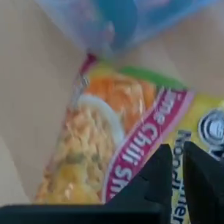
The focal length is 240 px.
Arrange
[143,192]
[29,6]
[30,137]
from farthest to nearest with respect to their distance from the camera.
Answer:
[29,6]
[30,137]
[143,192]

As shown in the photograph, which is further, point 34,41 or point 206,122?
point 34,41

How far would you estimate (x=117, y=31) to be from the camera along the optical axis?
16.4 centimetres

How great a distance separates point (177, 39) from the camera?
188 millimetres

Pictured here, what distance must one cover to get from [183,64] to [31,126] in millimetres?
125

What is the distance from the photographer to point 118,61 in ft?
0.629

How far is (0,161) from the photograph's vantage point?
0.606 feet

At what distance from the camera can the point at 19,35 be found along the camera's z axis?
21.1 centimetres

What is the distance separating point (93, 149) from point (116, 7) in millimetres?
83

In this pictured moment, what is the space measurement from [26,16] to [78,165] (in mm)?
145

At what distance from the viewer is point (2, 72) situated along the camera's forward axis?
20.4 centimetres

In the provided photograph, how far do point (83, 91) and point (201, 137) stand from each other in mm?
77

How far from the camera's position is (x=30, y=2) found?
0.218m

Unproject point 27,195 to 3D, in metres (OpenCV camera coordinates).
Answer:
(-0.058, 0.058, 0.175)

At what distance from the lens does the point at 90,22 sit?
0.148 m

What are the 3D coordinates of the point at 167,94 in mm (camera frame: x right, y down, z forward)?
(33, -10, 138)

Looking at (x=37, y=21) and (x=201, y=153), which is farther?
(x=37, y=21)

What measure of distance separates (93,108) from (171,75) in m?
0.072

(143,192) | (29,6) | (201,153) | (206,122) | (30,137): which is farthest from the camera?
(29,6)

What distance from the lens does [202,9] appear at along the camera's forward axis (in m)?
0.192

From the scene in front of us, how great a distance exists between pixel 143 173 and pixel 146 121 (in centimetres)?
6.3

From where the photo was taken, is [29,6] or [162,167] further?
[29,6]

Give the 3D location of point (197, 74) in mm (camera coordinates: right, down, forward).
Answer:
(67, -30, 178)
